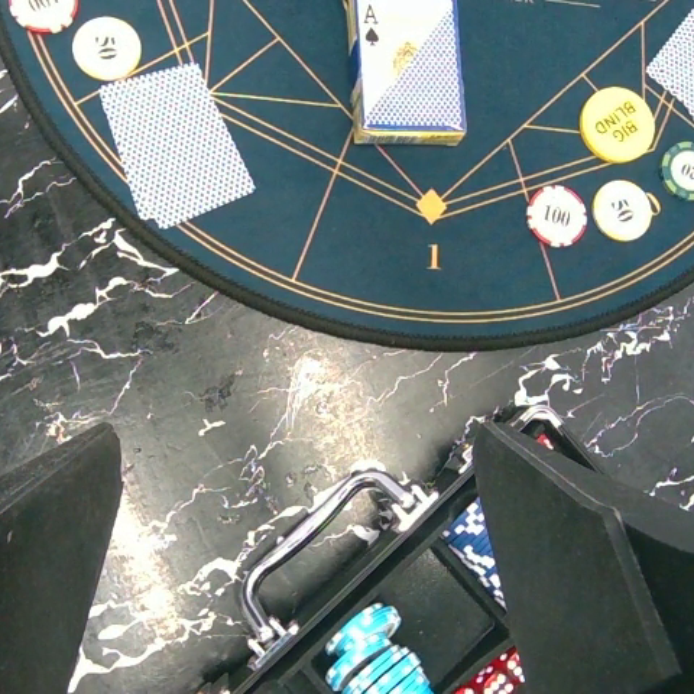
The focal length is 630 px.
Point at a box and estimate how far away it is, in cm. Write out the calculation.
Position in the image: (407, 97)
Edges: (351, 75), (459, 69)
Apparent size = sqrt((459 - 351)^2 + (75 - 69)^2) = 108 px
Actual size ≈ 6.7 cm
Distance = focal length * actual size / apparent size = 630 * 6.7 / 108 = 39.1 cm
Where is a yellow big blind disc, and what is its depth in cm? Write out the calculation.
Position in the image: (615, 119)
Edges: (617, 87), (617, 162)
Apparent size = 162 - 87 = 75 px
Actual size ≈ 5.0 cm
Distance = focal length * actual size / apparent size = 630 * 5.0 / 75 = 42.0 cm
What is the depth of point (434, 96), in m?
0.378
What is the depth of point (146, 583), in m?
0.356
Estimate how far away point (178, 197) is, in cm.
37.5
